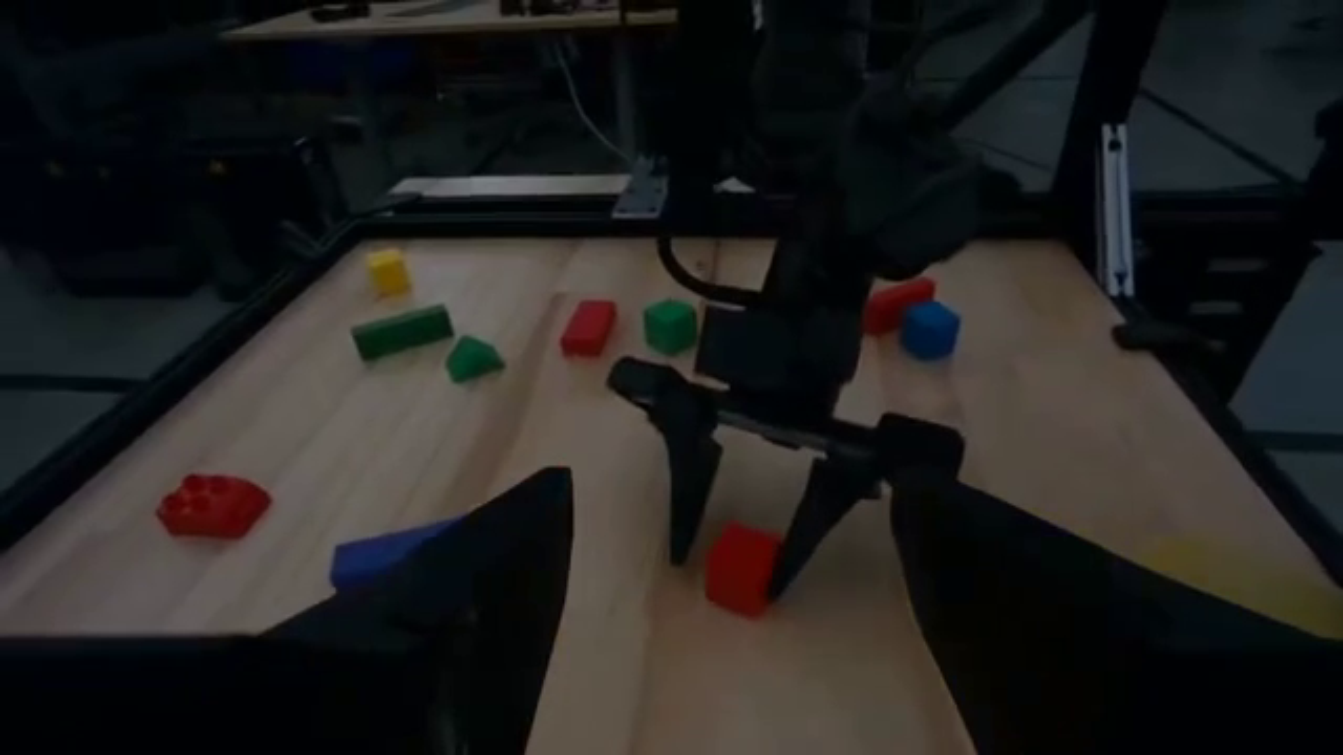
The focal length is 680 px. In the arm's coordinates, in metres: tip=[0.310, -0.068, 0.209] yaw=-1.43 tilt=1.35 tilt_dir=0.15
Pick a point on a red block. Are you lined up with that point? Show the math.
Red block: at (217, 504)
Going straight down, the gripper lands: below the image
Gap right in the image ≈ -0.283 m
Gap up in the image ≈ 0.211 m
Image right, in the arm's axes = (cos(yaw), sin(yaw)) = (cos(-1.43), sin(-1.43)) = (0.140, -0.990)
Image up, in the arm's axes = (-sin(yaw), cos(yaw)) = (0.990, 0.140)
Move = gap right × image right + gap up × image up = -0.283 × (0.140, -0.990) + 0.211 × (0.990, 0.140) = (0.169, 0.310) m
New position = tip + move = (0.310, -0.068) + (0.169, 0.310) = (0.479, 0.242) m
Distance to move = √(0.169² + 0.310²) = 0.353 m
Lined up (within 0.02 m)? 0.353 ≥ 0.02, so no
